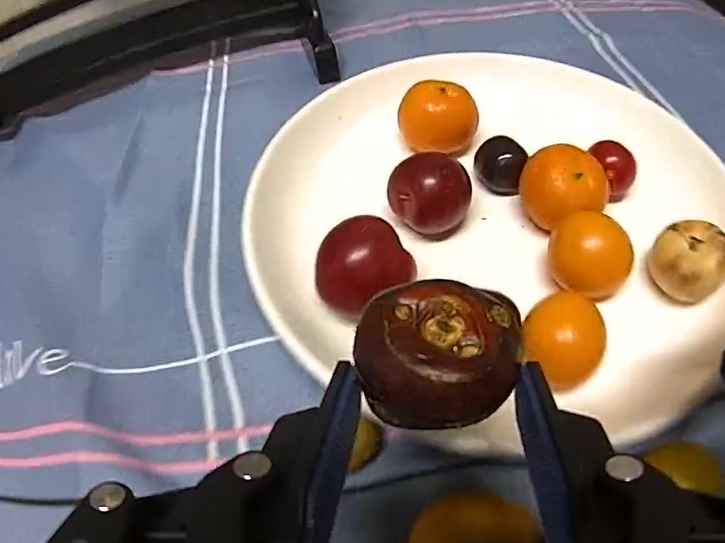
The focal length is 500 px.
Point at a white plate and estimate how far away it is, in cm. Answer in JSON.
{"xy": [325, 165], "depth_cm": 26.2}
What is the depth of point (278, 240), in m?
0.218
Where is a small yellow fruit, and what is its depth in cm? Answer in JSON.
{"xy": [469, 540], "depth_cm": 13.4}
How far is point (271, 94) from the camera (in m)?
0.339
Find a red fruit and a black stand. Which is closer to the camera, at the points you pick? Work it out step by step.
Red fruit: pixel (362, 261), depth ~ 18.9 cm
Black stand: pixel (240, 16), depth ~ 34.8 cm
Depths: 18.9 < 34.8
Closer: red fruit
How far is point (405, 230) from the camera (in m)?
0.246
